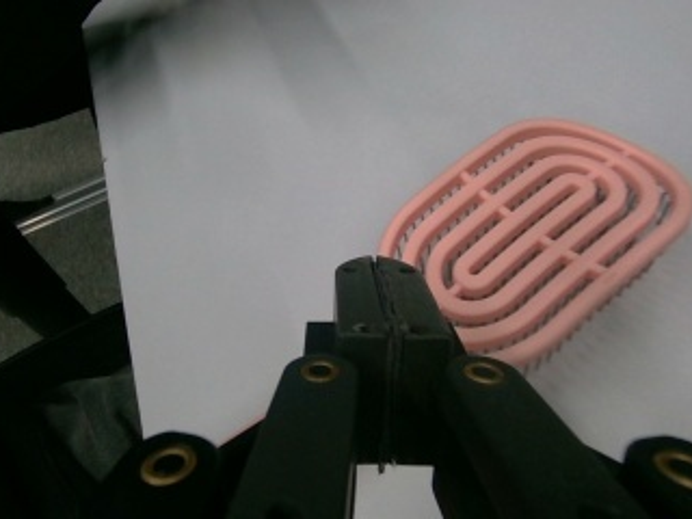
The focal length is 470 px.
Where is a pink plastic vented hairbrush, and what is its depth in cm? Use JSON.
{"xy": [548, 219], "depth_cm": 16.1}
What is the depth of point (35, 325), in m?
0.476
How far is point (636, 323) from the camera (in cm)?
17.3
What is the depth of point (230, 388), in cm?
19.7
